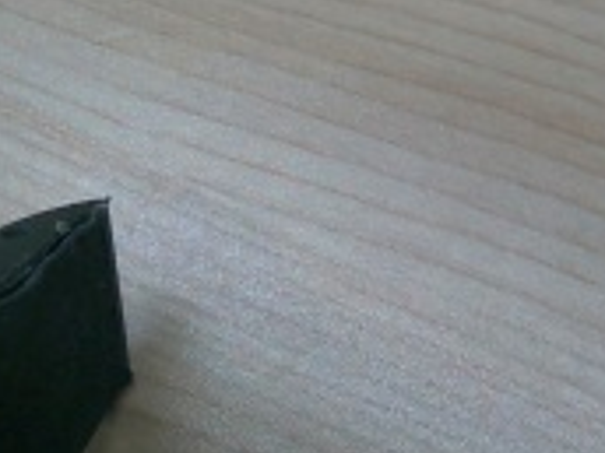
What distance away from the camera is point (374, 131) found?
5.38 inches

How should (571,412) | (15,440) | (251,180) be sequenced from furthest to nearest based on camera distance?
1. (251,180)
2. (571,412)
3. (15,440)

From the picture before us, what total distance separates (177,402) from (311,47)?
68 millimetres

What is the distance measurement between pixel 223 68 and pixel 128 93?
0.058 feet

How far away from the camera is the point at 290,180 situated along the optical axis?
0.135 m

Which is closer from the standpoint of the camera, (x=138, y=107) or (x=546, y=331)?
(x=546, y=331)

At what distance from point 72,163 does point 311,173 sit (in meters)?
0.042

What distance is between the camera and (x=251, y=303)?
127 millimetres

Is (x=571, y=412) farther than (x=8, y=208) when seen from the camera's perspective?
No

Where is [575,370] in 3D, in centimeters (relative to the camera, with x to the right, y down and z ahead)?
(4.2, 2.3, 11.5)

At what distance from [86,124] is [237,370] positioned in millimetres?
55

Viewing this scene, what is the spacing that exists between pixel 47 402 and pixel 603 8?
4.67 inches

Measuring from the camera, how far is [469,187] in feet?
0.426

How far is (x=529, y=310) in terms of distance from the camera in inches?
4.73

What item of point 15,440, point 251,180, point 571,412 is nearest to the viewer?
point 15,440

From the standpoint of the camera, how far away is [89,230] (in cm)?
8.6

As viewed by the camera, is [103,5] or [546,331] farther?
[103,5]

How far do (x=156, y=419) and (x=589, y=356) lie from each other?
0.066 metres

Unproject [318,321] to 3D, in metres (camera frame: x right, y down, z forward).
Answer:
(0.003, 0.015, 0.124)

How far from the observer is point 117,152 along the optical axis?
0.465 ft

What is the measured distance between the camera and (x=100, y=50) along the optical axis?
151mm

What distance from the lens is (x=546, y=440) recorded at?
112 mm

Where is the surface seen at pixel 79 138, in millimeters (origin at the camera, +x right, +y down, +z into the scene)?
(-39, -16, 144)
